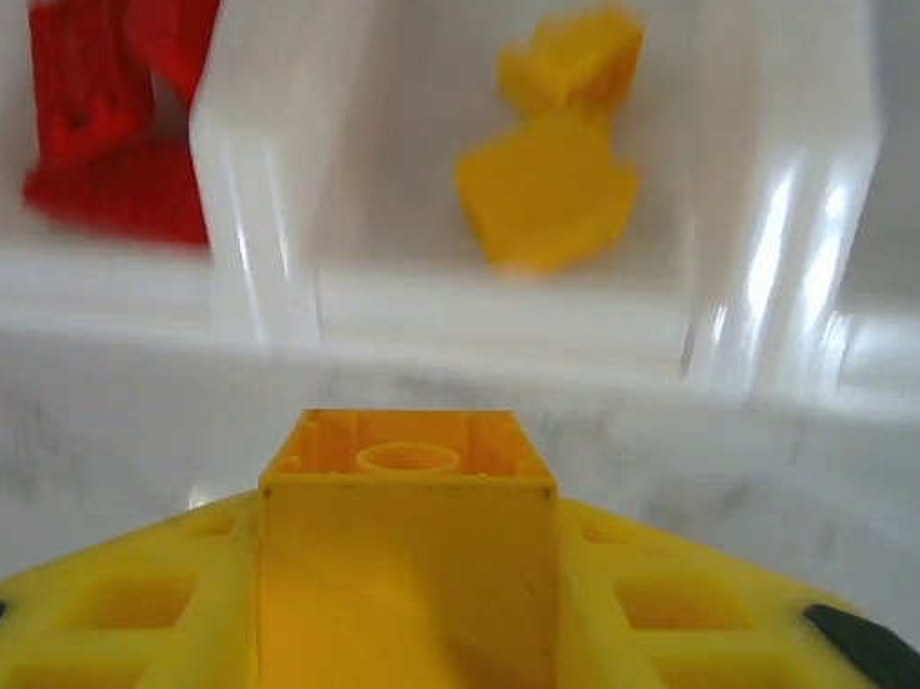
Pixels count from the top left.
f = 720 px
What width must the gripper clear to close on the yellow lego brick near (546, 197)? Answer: Approximately 4.0 centimeters.
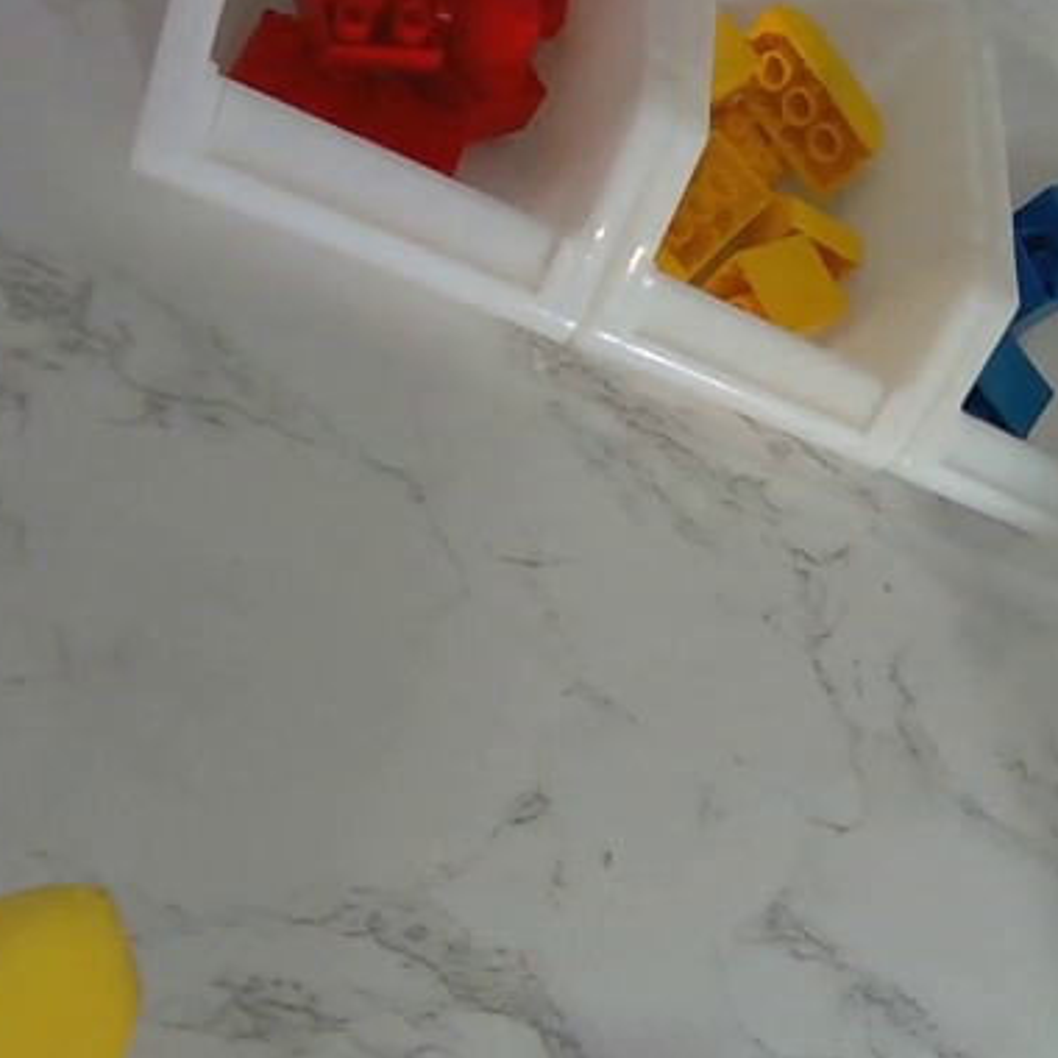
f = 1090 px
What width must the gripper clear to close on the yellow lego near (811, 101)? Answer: Approximately 3.6 centimeters.
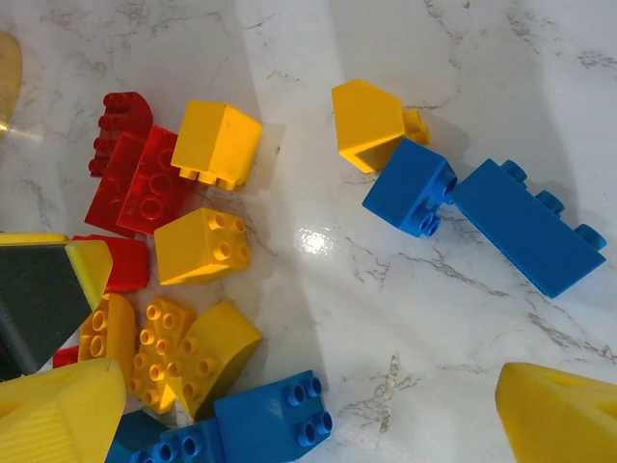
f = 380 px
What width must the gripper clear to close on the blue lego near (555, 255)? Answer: Approximately 2.5 centimeters.
